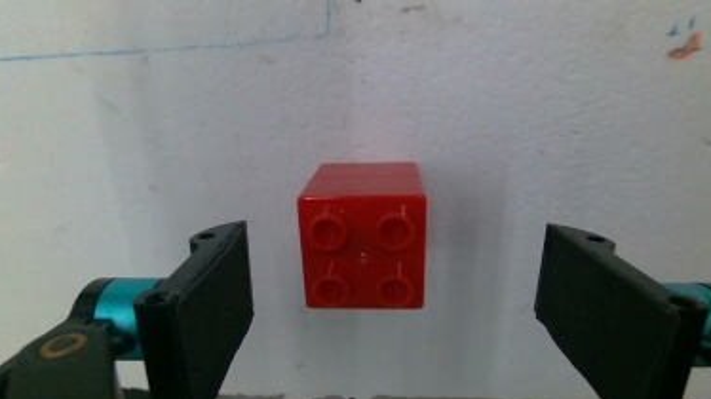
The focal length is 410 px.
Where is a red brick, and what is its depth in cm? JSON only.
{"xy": [362, 234], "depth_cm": 10.2}
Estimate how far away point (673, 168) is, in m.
0.130
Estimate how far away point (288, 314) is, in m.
0.159
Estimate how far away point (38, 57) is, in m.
0.132
